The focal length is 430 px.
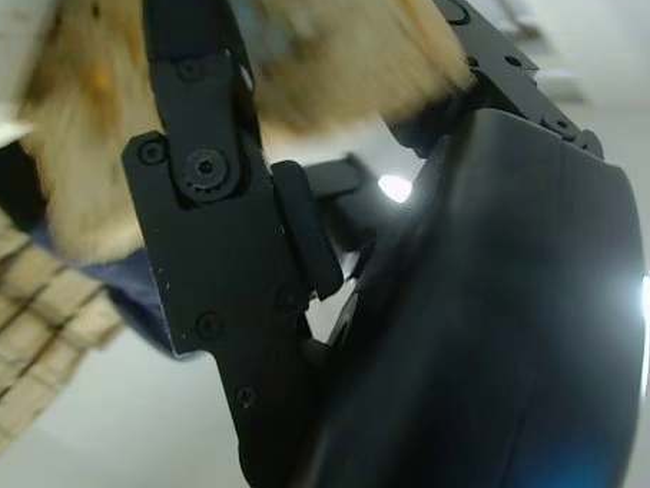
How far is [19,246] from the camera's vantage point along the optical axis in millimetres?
3004

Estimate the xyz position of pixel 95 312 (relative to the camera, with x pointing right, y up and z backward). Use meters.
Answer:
(-1.693, -0.500, -3.303)

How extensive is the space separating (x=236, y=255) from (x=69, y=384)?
3897 millimetres

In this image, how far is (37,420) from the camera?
10.481 feet

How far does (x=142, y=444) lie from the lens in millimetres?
3522

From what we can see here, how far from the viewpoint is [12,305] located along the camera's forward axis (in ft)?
10.188

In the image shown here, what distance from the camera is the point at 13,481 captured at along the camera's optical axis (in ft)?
10.676

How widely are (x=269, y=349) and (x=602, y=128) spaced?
12.633 feet

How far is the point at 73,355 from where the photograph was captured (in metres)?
3.265

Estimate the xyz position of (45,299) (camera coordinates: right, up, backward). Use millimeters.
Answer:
(-2011, -395, -3218)

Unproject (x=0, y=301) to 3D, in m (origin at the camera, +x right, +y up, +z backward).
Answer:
(-2.212, -0.385, -3.057)

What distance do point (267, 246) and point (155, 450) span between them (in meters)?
4.033

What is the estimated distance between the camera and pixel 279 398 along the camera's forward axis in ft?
0.239

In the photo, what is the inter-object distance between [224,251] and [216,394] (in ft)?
12.283

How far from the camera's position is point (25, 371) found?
9.913 ft

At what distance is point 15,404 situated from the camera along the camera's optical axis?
3.054 meters
